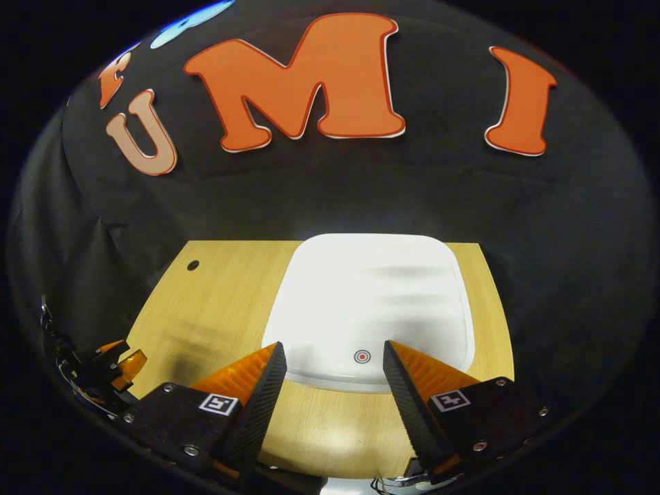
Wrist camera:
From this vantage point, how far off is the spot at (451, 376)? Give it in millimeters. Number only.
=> 83
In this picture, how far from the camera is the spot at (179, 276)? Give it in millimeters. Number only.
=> 665
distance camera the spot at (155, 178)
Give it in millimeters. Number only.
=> 473
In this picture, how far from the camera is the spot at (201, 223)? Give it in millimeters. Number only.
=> 672
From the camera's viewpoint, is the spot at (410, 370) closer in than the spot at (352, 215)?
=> Yes
